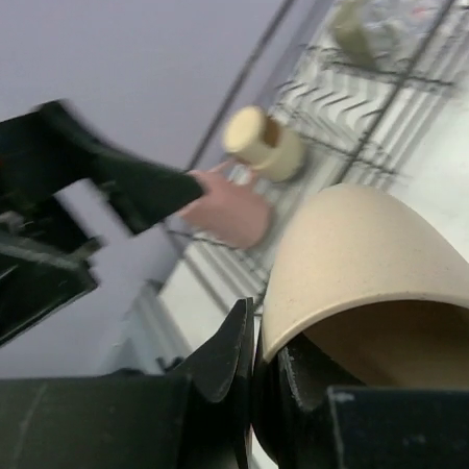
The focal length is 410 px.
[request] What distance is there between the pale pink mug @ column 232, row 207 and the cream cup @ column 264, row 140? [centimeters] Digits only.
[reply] 9.0
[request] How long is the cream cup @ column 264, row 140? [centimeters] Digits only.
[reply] 11.0
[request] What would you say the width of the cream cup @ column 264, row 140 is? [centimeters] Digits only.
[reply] 7.1
